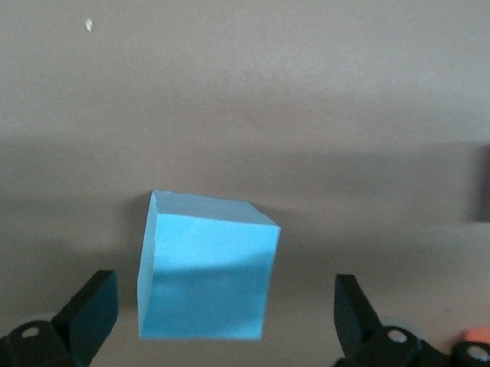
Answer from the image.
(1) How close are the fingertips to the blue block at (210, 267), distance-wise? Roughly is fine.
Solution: approx. 0.02 m
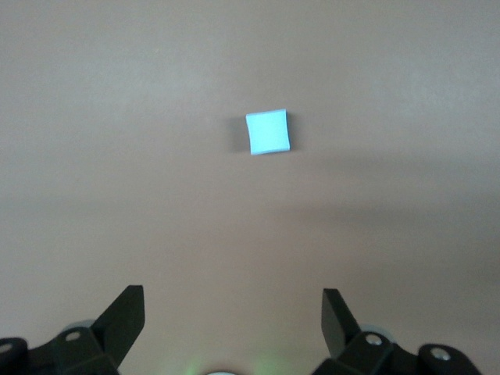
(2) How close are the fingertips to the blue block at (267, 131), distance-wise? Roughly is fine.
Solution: approx. 0.34 m
